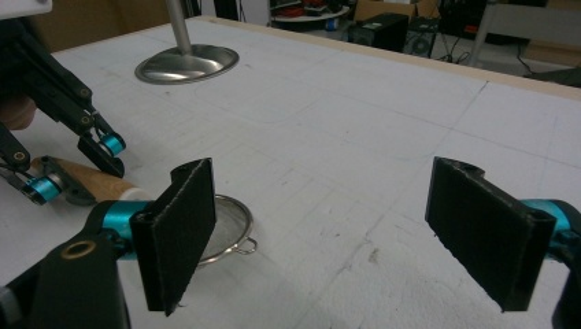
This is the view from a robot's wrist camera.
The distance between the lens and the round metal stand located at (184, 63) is 416 mm.
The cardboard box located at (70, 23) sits 1496 mm from the camera.
